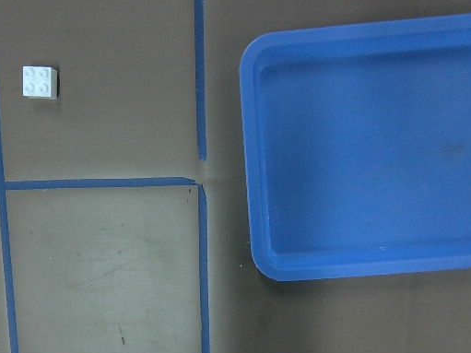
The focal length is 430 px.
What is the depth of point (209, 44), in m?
0.475
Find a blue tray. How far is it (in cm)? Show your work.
Position in the image: (363, 113)
Endpoints: (359, 25), (376, 273)
Size in the image = √((376 − 359)² + (273 − 25)²) = 249 px
Real size ≈ 26.3 cm
Depth = focal length × real size / size in the image = 430 × 26.3 / 249 = 45.4 cm
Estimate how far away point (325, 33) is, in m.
0.440
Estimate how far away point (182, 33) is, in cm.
47.6
